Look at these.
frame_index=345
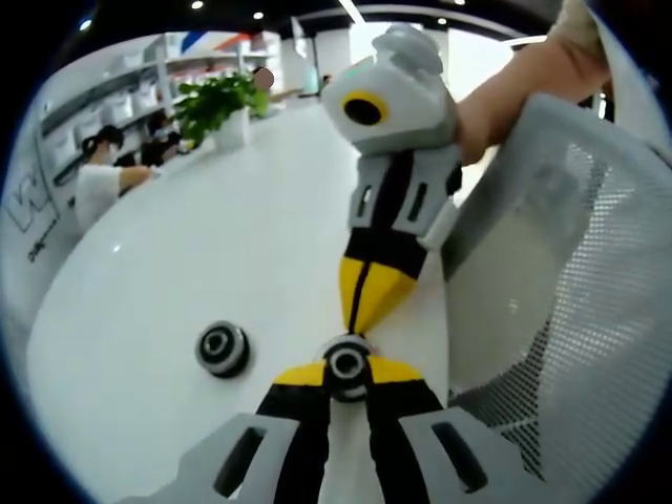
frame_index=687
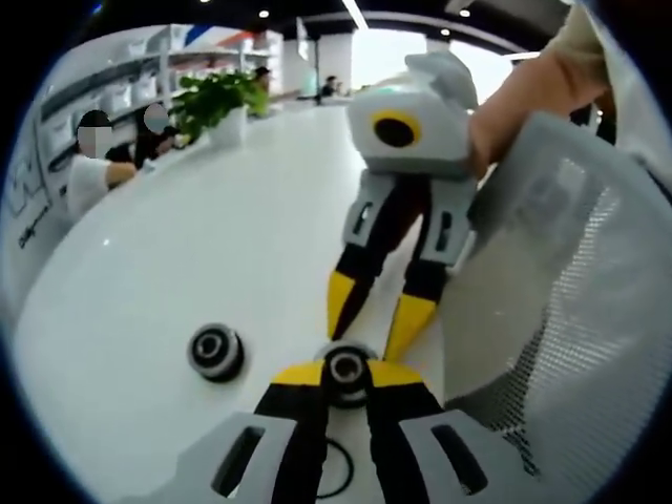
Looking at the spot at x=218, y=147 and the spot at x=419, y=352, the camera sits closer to the spot at x=419, y=352.
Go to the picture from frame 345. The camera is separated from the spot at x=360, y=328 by 5.8 in.
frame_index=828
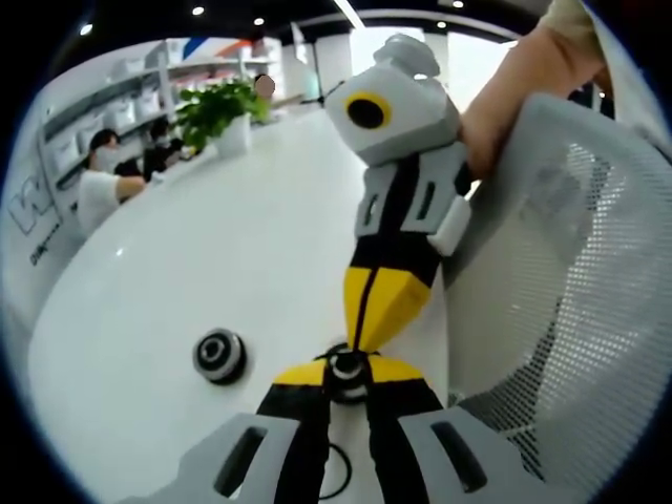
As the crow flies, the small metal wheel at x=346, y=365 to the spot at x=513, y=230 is 6.9 in.
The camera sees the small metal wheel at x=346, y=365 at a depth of 4.7 in.
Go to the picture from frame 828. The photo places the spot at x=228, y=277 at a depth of 8.3 in.
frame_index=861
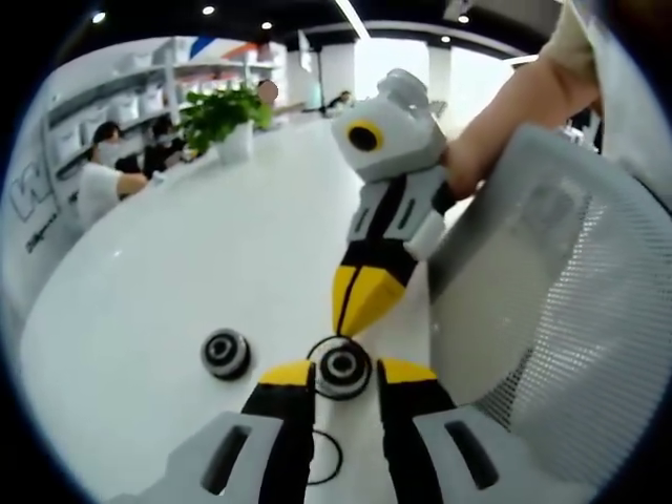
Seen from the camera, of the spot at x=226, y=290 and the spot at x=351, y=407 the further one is the spot at x=226, y=290.
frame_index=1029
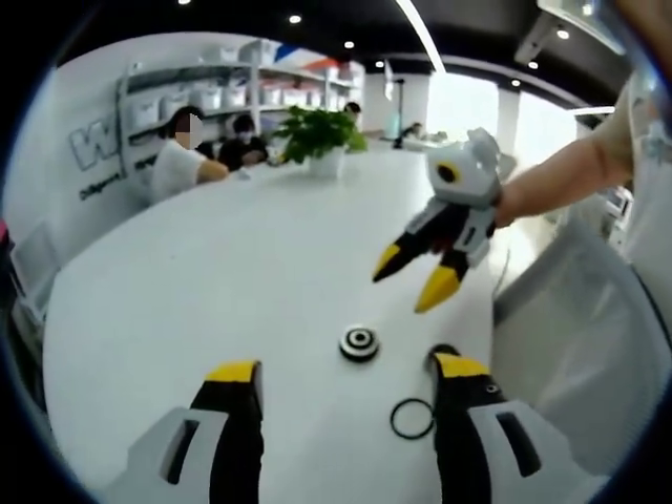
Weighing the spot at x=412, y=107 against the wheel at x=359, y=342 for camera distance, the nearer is the wheel at x=359, y=342.
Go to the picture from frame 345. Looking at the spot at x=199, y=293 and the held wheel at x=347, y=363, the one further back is the spot at x=199, y=293.
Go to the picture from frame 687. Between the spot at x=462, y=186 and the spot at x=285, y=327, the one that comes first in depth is the spot at x=462, y=186.
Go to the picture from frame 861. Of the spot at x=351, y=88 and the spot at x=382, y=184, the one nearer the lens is the spot at x=382, y=184.
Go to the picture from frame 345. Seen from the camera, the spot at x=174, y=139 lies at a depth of 50.9 in.
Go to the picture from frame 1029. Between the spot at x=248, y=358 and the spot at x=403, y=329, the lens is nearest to the spot at x=248, y=358.
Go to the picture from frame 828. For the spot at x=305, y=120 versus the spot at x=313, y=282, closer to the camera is the spot at x=313, y=282.
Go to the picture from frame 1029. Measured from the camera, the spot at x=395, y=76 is 155.8 in away.
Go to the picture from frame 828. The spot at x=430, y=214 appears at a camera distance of 4.2 in.
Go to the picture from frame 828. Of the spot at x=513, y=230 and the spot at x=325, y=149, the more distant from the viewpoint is the spot at x=325, y=149.
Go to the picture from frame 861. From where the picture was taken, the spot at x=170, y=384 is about 5.2 in away.
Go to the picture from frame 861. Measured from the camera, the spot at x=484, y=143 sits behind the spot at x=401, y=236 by 1.2 in.
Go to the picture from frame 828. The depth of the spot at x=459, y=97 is 132.4 in.
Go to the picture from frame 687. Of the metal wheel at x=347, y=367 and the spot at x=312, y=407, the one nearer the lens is the spot at x=312, y=407.
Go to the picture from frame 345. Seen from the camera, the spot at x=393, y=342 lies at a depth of 5.8 in.
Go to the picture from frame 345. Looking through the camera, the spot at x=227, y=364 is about 4.9 in away.
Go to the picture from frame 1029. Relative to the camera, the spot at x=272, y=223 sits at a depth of 19.7 in.
